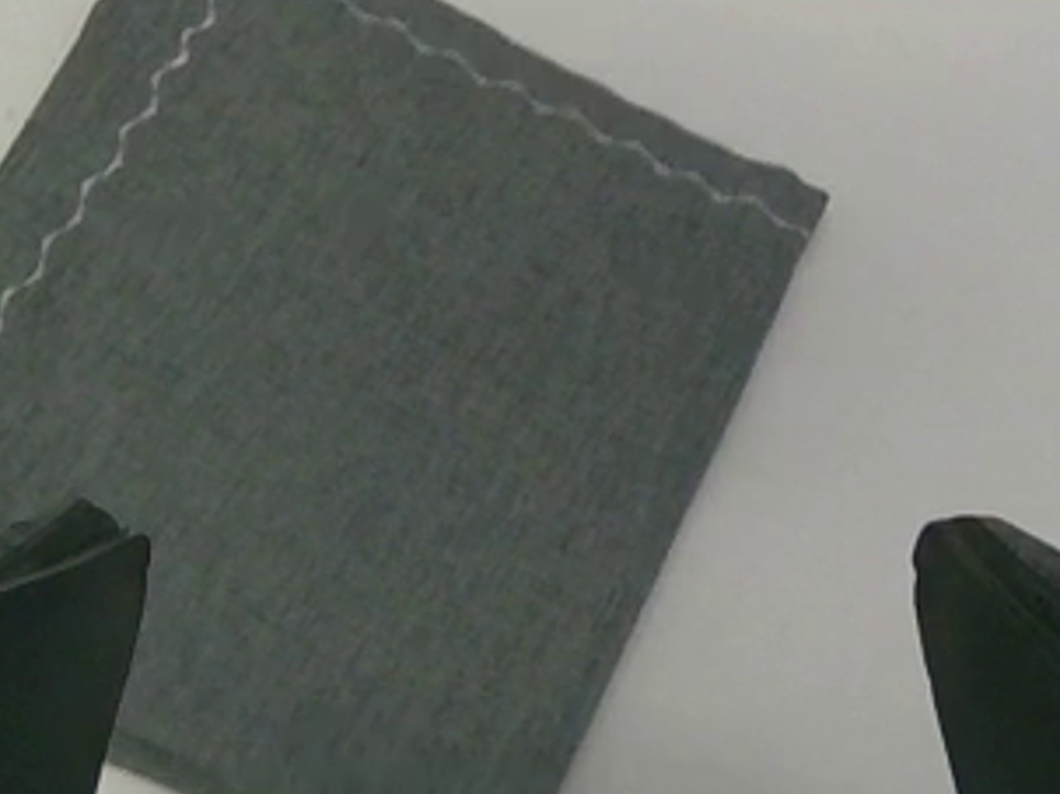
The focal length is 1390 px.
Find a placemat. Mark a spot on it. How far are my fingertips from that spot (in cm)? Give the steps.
Where the fingertips would meet: pixel (531, 544), depth ≈ 14.9 cm
Placemat: pixel (316, 372), depth ≈ 43.6 cm
Ahead = object depth − fingertip depth = 43.6 − 14.9 = 28.7 cm
Right of the fingertips ≈ -7.2 cm
Down from the fingertips ≈ -1.8 cm
Distance = √(ahead² + right² + down²) = √(28.7² + (-7.2)² + (-1.8)²) = 29.6 cm
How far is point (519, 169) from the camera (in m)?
0.464
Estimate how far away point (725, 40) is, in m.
0.501
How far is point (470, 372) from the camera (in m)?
0.446
